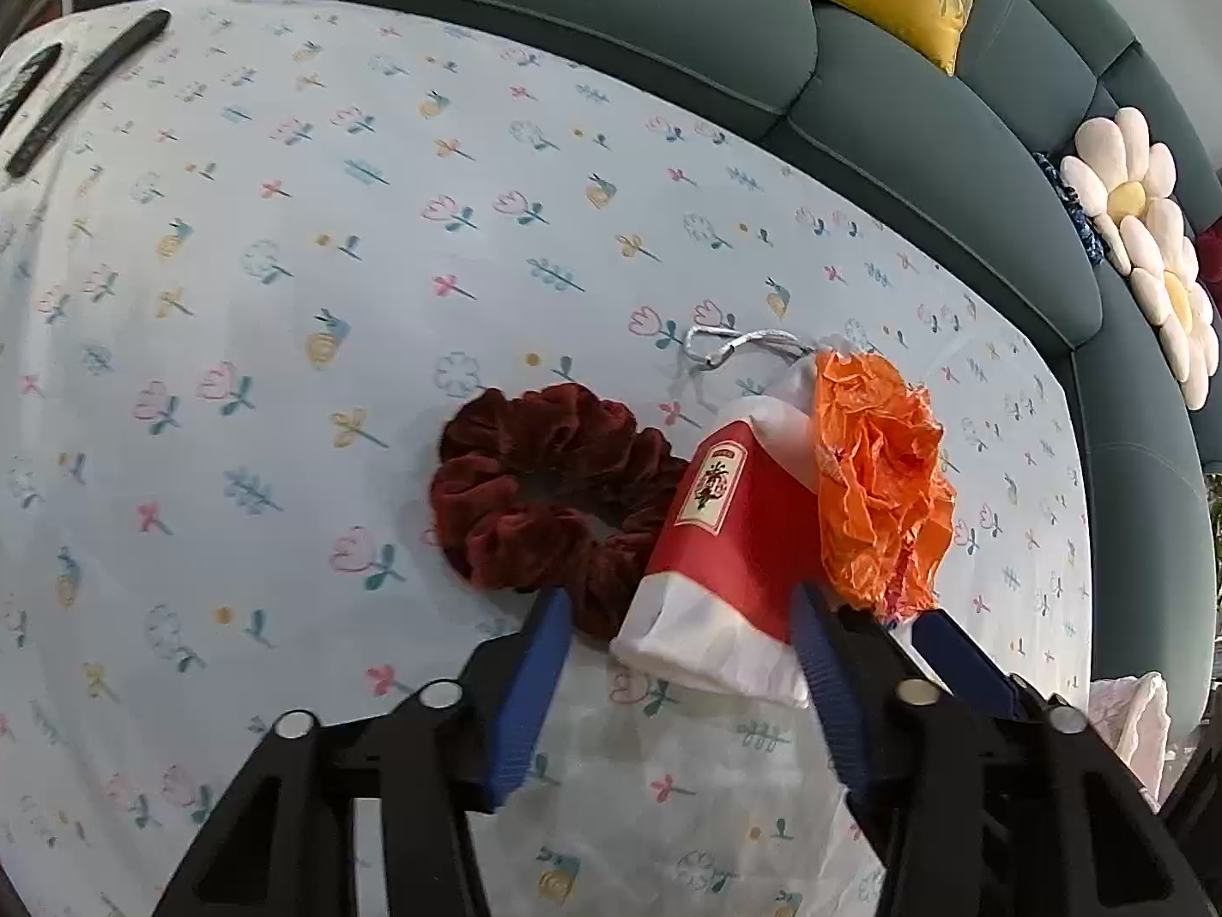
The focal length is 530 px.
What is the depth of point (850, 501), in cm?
13.6
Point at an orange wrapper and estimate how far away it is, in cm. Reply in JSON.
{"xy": [884, 480], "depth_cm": 15.2}
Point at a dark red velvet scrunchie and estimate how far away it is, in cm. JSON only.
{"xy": [541, 497], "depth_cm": 15.3}
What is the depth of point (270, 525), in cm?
12.6
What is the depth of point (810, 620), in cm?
10.9
